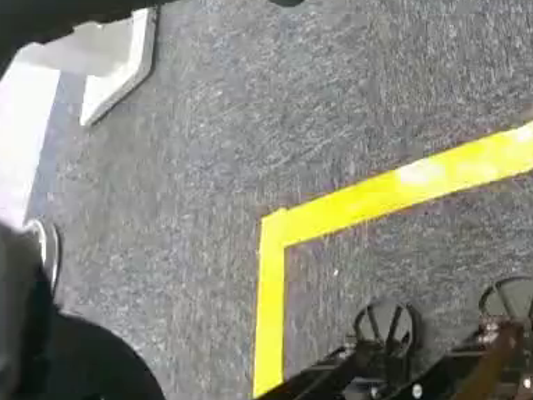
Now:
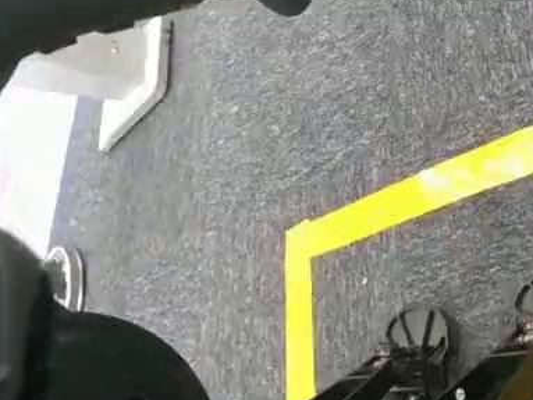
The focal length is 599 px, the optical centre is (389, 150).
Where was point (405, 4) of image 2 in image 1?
[391, 1]
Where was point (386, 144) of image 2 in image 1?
[364, 139]
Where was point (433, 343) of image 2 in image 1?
[398, 337]
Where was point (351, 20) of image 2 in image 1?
[338, 13]
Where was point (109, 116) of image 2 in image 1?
[91, 92]
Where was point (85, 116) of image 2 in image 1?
[67, 90]
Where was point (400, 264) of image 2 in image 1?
[371, 258]
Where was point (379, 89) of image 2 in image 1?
[361, 84]
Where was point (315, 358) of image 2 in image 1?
[283, 345]
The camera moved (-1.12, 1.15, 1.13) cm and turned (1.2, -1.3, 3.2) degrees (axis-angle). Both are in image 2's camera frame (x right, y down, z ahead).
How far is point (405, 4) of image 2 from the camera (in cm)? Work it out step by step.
Match in image 1: (391, 1)
Lens distortion: small
Without the rotation = (391, 1) rotated by (-1.2, 1.3, -3.2) degrees = (397, 14)
Disparity in y = 14 - 4 = 10 px
Pixels from centre = 14 - 150 = -136 px
Depth = (focal length * move down - pixels from centre * move ahead) / disparity = (599 * 1.15 - (-136) * 1.13) / 10 = (688.85 - (-153.68)) / 10 = 842.53 / 10 = 84.3 cm
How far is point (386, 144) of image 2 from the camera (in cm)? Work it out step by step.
Match in image 1: (364, 139)
Lens distortion: small
Without the rotation = (364, 139) rotated by (-1.2, 1.3, -3.2) degrees = (377, 153)
Disparity in x = 377 - 386 = -9 px, too small to triangulate
Depth by eye: about 80.4 cm
